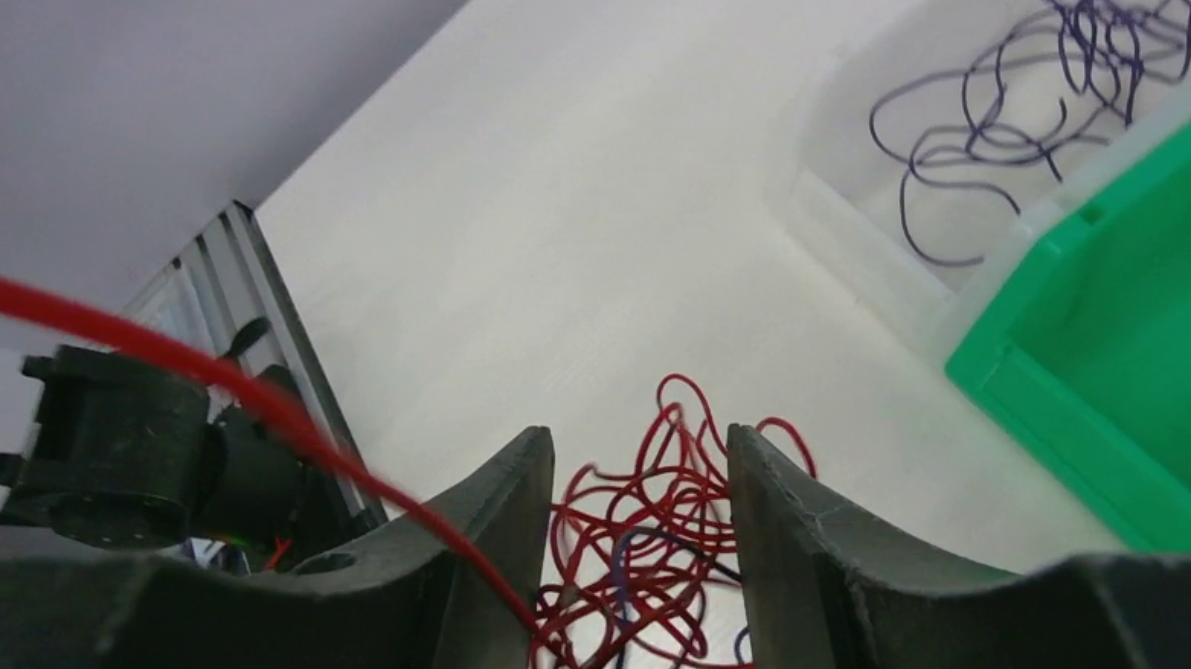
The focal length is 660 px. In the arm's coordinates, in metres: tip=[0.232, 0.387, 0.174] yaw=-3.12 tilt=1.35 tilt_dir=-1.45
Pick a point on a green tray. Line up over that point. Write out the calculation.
Green tray: pixel (1124, 352)
Going straight down, the gripper lands at: (786, 548)
Offset right in the image ≈ 0.142 m
Offset up in the image ≈ 0.066 m
Image right, in the arm's axes = (cos(yaw), sin(yaw)) = (cos(-3.12), sin(-3.12)) = (-1.000, -0.022)
Image up, in the arm's axes = (-sin(yaw), cos(yaw)) = (0.022, -1.000)
Move = offset right × image right + offset up × image up = 0.142 × (-1.000, -0.022) + 0.066 × (0.022, -1.000) = (-0.141, -0.069) m
Target = tip + move = (0.232, 0.387) + (-0.141, -0.069) = (0.091, 0.318) m
Distance to move = √((-0.141)² + (-0.069)²) = 0.157 m
Lined up before the move (within 0.02 m)? 0.157 ≥ 0.02, so no
